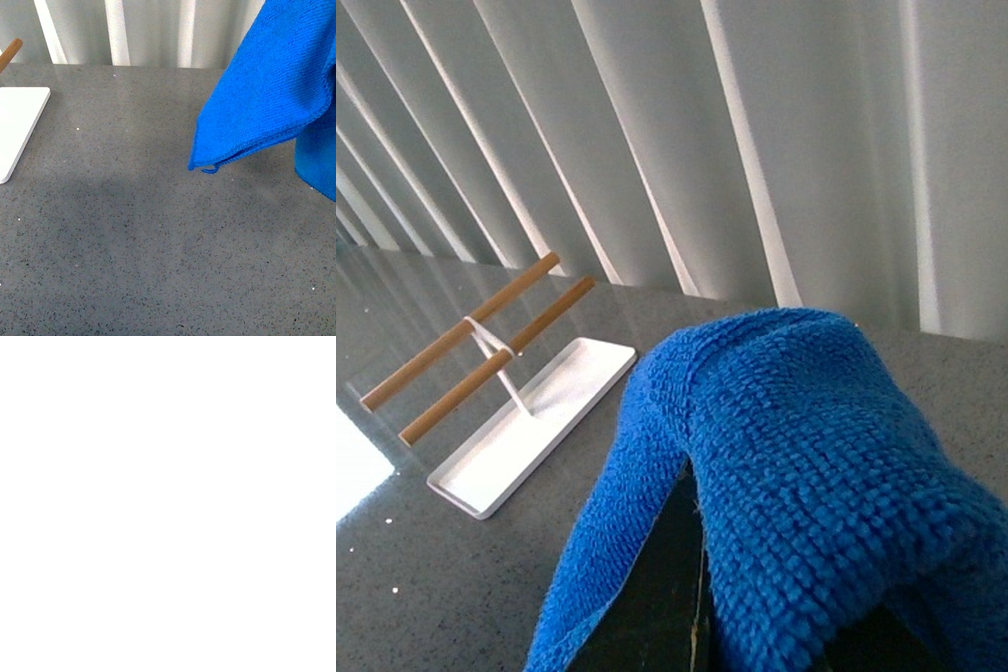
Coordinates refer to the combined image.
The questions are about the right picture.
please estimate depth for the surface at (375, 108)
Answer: 95.2 centimeters.
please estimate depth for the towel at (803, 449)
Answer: 6.9 centimeters.
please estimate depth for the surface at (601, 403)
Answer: 62.2 centimeters.
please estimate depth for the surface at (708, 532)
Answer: 6.9 centimeters.
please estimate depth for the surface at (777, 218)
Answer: 56.0 centimeters.
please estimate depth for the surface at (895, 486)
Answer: 6.3 centimeters.
